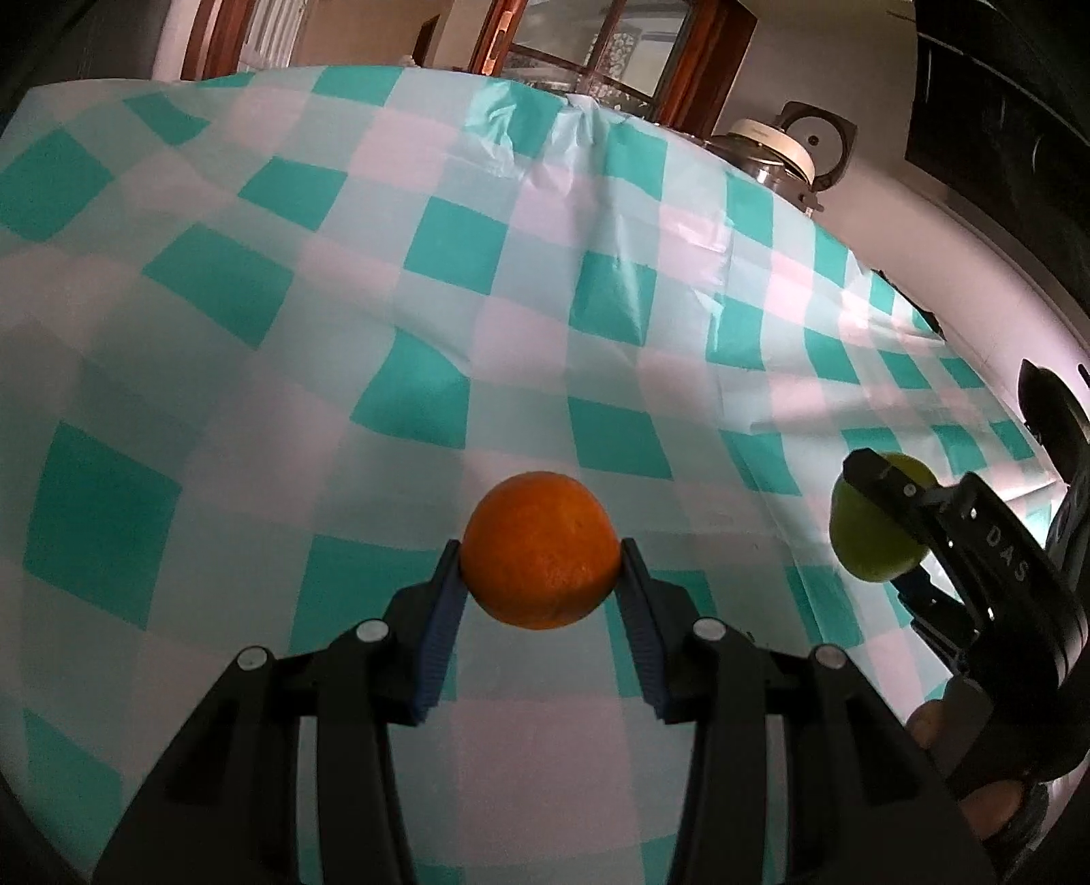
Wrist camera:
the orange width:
4.0 cm
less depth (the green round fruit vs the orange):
the orange
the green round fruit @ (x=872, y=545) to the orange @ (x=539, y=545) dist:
14.8 cm
